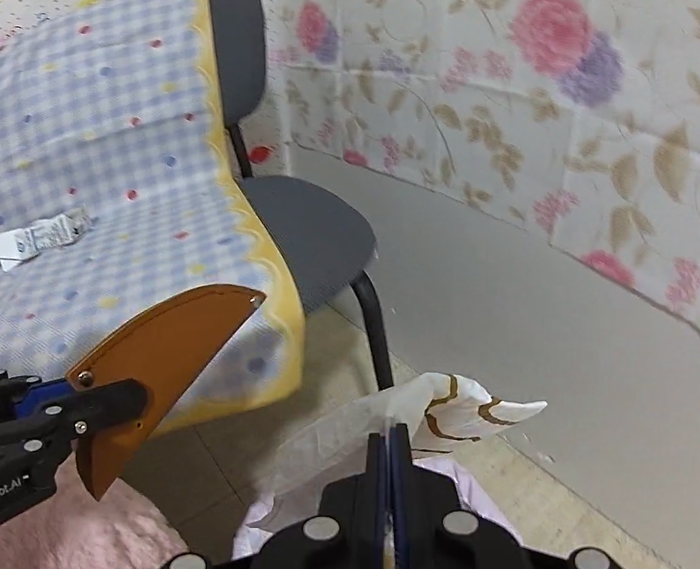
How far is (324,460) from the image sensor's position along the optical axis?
15.1cm

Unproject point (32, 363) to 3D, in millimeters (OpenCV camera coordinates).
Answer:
(-271, 54, 278)

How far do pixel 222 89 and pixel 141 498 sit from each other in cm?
54.4

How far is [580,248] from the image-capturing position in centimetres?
46.8

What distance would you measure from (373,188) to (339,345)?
383mm

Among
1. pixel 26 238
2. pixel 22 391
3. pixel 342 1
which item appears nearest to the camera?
pixel 22 391

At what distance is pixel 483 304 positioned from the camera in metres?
0.647

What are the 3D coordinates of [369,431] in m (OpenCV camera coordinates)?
(0.006, 0.049, 0.135)

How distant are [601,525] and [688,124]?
639 millimetres

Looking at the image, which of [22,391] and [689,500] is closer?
[22,391]

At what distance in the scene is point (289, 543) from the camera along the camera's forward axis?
0.218 feet

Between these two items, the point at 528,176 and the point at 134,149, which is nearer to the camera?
the point at 528,176

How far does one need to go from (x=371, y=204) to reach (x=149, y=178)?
15.87 inches

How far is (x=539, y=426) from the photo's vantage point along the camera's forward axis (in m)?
0.628

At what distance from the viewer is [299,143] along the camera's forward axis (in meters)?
0.913

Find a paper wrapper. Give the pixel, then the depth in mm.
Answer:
(449, 411), 141 mm

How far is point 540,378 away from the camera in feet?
1.947

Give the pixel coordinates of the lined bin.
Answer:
[247,541]

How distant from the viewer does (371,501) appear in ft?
0.273
